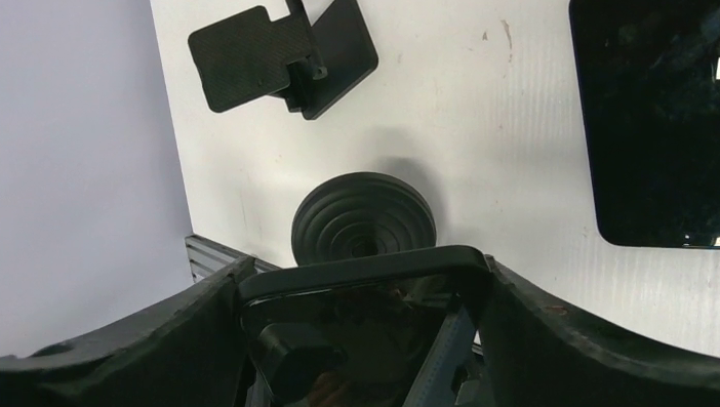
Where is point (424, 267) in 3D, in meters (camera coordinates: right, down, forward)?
(0.017, 0.017, 0.118)

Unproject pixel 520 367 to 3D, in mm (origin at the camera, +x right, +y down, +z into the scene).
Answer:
(41, 42, 112)

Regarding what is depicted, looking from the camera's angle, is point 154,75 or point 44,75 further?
point 154,75

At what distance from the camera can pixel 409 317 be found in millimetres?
126

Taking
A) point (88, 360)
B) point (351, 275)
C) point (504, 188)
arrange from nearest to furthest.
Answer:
1. point (88, 360)
2. point (351, 275)
3. point (504, 188)

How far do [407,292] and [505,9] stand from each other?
22.8cm

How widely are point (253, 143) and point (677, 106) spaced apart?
447mm

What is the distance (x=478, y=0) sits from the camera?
289 millimetres

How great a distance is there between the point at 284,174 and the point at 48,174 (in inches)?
16.74

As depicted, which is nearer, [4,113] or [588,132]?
[588,132]

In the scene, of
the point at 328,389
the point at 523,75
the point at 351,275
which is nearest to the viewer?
the point at 351,275

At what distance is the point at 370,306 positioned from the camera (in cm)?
12.2

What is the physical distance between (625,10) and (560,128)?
2.77 inches

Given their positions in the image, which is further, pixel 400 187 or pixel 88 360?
pixel 400 187

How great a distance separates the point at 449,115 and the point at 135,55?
24.73 inches

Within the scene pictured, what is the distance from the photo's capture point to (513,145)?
292 mm

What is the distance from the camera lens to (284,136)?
499mm

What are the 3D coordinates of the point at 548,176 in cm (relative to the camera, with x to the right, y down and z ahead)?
(12.0, -1.7, 27.9)

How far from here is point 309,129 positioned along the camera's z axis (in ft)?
1.52

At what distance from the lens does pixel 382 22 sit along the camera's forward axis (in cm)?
35.6

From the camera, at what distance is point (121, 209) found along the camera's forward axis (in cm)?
75.7

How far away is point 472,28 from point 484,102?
50mm

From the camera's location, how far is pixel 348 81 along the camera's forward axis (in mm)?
392
